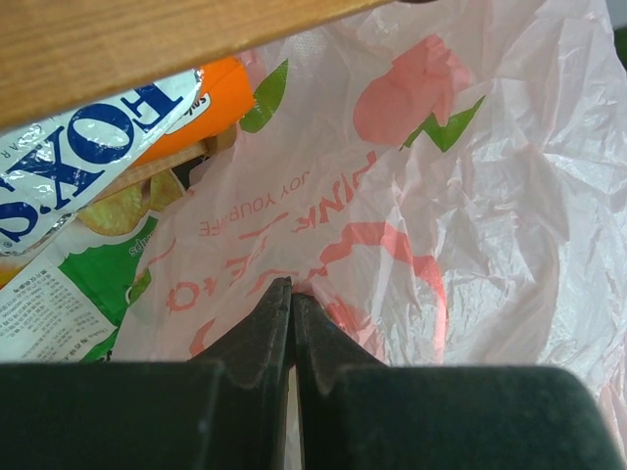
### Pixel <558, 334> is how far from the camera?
0.174 meters.

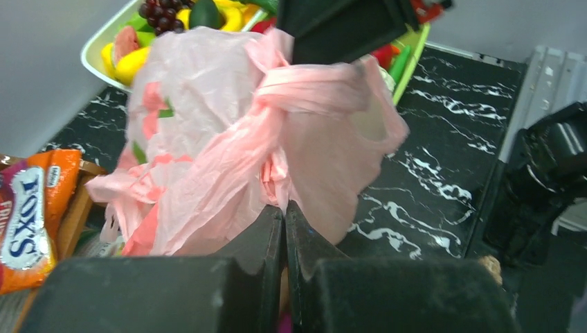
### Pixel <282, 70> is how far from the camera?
0.135 meters.

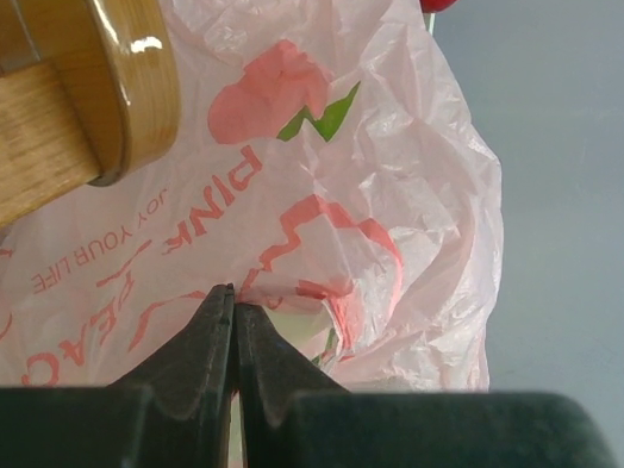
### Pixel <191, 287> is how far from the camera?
0.152 meters.

